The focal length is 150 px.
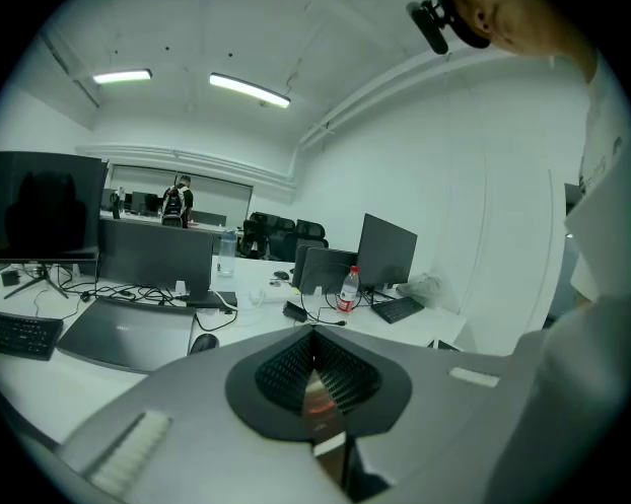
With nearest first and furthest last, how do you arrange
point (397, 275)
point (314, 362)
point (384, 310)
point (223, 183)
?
1. point (314, 362)
2. point (384, 310)
3. point (397, 275)
4. point (223, 183)

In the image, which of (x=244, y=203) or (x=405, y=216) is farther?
(x=244, y=203)

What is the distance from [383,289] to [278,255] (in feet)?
4.028

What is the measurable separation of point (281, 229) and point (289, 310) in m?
1.737

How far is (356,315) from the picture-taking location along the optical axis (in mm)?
661

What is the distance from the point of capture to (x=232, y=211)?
3.215 metres

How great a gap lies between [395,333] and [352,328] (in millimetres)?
194

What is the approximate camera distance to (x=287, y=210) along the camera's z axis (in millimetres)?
3696

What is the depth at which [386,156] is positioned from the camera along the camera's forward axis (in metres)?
1.538

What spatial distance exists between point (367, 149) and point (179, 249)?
7.478ft

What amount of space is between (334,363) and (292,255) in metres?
1.441

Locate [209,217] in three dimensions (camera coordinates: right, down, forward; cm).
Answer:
(-222.4, -72.3, 277.9)

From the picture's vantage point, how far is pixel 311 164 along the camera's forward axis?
3.094m

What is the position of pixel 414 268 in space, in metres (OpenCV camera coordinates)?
(0.859, 0.143, 1.199)

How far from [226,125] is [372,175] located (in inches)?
120.41

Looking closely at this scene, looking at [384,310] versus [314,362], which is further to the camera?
[384,310]

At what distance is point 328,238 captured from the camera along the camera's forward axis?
2315 millimetres

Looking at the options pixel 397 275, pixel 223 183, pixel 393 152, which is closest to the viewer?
pixel 397 275

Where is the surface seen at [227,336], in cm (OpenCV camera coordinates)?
(-25.1, 24.5, 37.2)

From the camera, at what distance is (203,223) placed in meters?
2.733

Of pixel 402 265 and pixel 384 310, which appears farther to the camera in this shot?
pixel 402 265

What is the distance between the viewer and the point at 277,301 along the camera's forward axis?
63.1 centimetres

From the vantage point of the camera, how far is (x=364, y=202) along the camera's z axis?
70.14 inches
